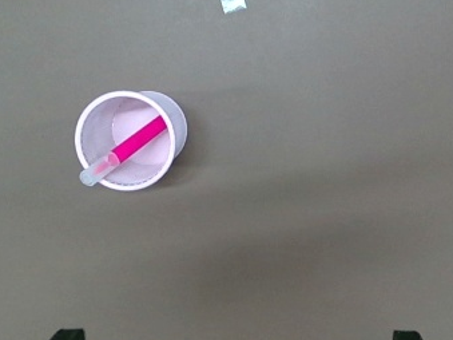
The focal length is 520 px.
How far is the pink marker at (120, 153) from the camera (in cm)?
48.9
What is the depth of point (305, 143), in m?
0.56
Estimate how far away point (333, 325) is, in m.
0.59
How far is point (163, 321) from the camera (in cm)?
58.9
